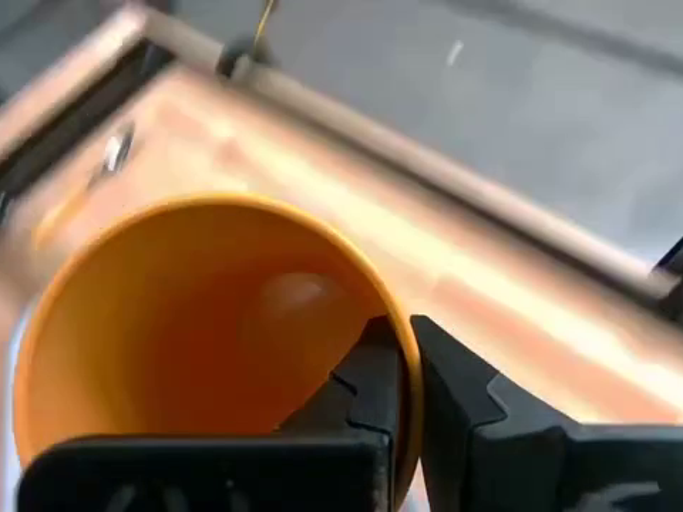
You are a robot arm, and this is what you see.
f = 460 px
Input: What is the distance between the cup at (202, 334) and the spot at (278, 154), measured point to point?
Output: 0.459 metres
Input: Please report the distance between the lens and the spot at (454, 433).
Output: 0.064 metres
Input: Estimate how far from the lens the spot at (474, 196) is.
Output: 0.485 metres
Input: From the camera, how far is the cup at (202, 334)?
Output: 0.141 metres
